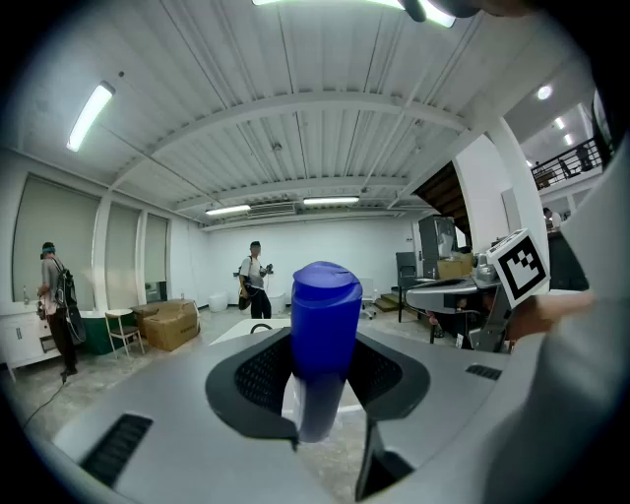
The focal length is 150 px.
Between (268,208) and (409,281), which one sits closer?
(409,281)

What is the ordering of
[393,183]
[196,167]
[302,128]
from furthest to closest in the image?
1. [393,183]
2. [196,167]
3. [302,128]

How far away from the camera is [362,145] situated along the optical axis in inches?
76.50

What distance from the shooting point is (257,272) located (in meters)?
2.50

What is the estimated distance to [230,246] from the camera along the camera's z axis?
4406mm

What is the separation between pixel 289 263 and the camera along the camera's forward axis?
170.11 inches

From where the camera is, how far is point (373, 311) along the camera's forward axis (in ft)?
10.38

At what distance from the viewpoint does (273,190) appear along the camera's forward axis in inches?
111.03

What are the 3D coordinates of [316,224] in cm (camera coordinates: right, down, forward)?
(4.5, -84.3, 436.6)

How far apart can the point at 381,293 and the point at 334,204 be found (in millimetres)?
3014

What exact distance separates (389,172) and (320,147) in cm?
161.8

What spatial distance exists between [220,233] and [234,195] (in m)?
2.23

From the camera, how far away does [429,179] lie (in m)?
2.38

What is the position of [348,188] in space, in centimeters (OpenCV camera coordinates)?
(80.6, -153.9, 332.0)

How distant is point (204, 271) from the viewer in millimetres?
4179

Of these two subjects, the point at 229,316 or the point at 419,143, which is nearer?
the point at 419,143

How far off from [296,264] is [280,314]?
1.48 metres

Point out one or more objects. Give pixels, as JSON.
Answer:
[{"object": "blue bottle", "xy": [323, 334]}]
